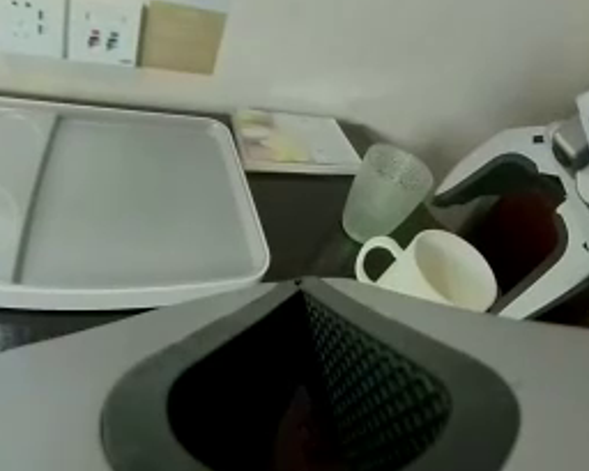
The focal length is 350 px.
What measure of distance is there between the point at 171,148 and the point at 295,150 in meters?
0.164

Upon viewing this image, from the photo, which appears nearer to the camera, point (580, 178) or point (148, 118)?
point (580, 178)

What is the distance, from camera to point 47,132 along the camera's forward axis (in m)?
0.314

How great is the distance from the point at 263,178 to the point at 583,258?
1.094 feet

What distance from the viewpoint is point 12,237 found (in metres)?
0.244

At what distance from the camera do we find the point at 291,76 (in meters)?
0.484

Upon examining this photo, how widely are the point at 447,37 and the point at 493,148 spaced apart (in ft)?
1.350

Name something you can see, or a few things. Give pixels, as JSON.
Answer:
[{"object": "white handled ceramic cup", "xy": [438, 269]}]

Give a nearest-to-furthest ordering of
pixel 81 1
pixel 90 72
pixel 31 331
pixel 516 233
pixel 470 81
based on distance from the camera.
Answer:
pixel 31 331 < pixel 81 1 < pixel 90 72 < pixel 470 81 < pixel 516 233

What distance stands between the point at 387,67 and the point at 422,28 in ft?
0.299

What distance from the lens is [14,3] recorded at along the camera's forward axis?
0.272m

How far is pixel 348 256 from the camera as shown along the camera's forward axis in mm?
388

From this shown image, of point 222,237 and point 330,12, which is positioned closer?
point 222,237

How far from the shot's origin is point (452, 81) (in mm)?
609

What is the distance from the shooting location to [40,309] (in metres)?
0.237

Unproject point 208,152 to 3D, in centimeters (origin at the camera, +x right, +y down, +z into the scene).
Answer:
(-10.2, -9.3, 39.6)

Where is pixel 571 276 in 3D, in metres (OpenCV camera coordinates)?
(0.170, 0.038, 0.194)

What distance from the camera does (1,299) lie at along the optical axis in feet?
0.719
